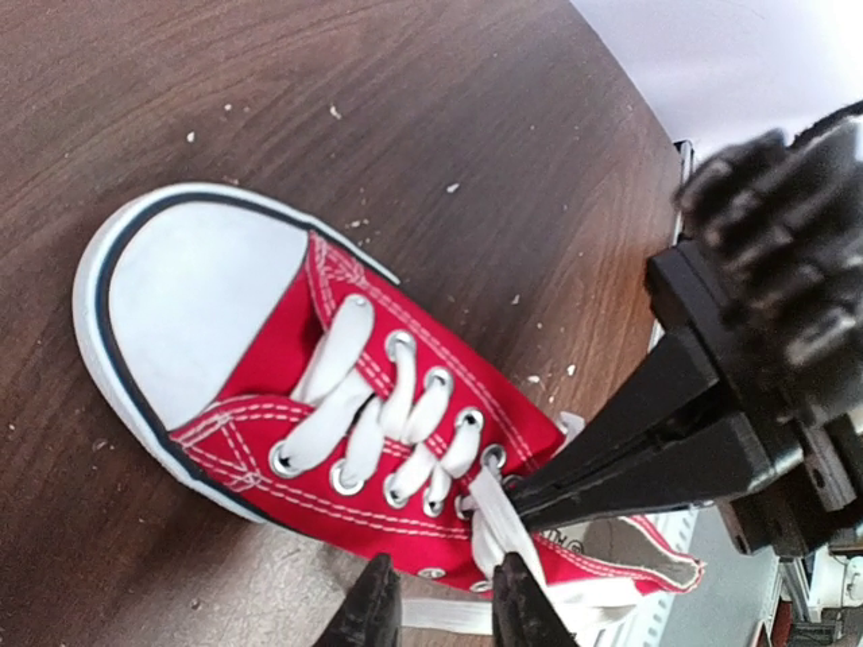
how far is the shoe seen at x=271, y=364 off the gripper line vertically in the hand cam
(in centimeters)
3.6 centimeters up

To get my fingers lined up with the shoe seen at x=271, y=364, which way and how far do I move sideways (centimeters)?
4.4 centimeters left

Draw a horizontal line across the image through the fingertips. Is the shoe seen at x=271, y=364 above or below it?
above

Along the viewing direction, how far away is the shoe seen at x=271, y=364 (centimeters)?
10.8 centimeters

